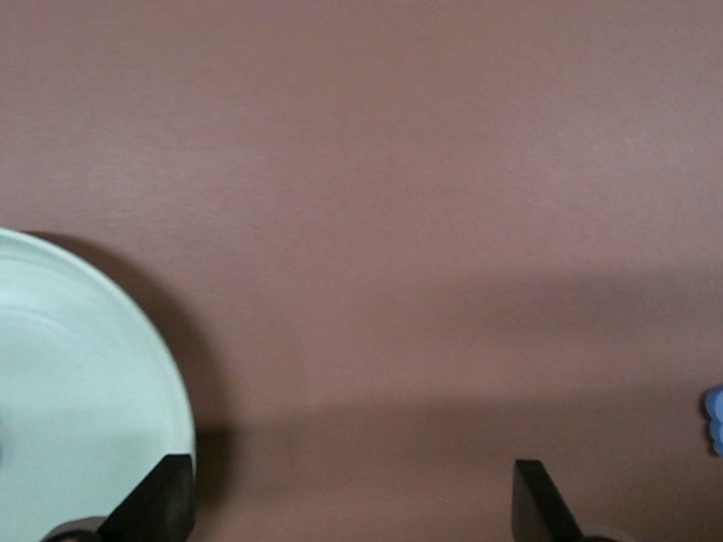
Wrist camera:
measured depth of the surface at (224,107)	26 cm
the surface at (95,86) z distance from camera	26 cm
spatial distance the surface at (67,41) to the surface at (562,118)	24 cm
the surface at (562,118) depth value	26 cm
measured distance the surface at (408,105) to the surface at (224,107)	9 cm
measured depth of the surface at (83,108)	26 cm
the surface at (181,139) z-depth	26 cm
